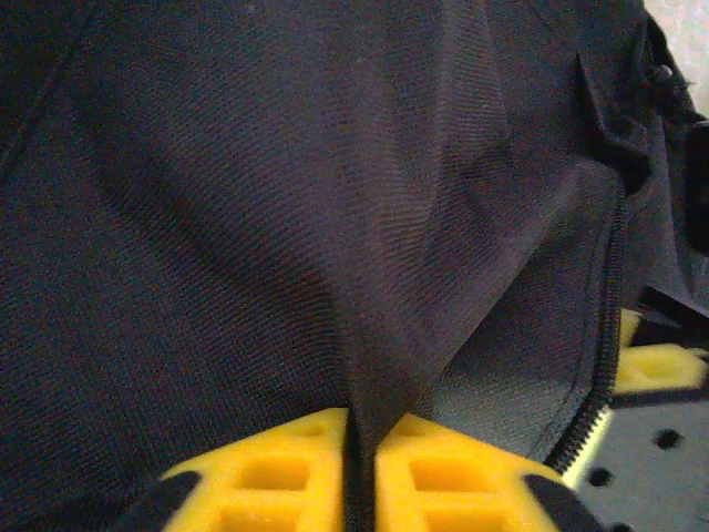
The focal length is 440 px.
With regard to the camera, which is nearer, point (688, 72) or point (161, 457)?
point (161, 457)

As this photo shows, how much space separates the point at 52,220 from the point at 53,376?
32 mm

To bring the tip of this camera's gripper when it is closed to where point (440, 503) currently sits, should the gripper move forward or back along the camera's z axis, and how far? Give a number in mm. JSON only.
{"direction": "back", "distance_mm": 37}

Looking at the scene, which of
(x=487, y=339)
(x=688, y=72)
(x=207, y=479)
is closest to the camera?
(x=207, y=479)

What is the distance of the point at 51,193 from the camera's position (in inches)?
3.61

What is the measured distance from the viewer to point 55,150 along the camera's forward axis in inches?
3.63

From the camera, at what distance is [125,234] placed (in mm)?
91

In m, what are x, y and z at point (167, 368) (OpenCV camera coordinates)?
(-0.037, 0.021, 0.087)

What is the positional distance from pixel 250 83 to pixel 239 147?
13 millimetres

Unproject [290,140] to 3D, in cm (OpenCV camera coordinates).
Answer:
(-1.2, -2.3, 8.1)

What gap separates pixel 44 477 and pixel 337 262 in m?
0.069

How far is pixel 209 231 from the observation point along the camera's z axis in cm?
8.4

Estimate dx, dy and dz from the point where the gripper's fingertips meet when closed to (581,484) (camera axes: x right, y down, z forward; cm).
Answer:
(5.3, 2.2, 0.7)

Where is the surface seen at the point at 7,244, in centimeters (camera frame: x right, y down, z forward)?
(-7.2, -0.4, 8.9)

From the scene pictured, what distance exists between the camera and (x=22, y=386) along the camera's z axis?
0.084 meters

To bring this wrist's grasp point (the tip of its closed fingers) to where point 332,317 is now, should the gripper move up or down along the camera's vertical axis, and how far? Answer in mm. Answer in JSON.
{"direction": "up", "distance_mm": 20}

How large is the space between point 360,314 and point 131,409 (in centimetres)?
4.9

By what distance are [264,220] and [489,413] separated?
72 mm

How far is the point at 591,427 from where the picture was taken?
0.098 metres

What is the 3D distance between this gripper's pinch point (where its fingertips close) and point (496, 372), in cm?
3.8

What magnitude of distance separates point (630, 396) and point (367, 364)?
63 mm

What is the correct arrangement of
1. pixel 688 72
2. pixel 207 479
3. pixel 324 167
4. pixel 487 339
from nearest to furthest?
pixel 207 479
pixel 324 167
pixel 487 339
pixel 688 72

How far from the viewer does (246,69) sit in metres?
0.082

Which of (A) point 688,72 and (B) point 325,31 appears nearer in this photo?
(B) point 325,31

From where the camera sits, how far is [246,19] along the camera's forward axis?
0.084 meters

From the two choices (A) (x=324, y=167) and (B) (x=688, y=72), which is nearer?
(A) (x=324, y=167)

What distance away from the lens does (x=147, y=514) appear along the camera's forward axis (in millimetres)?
55
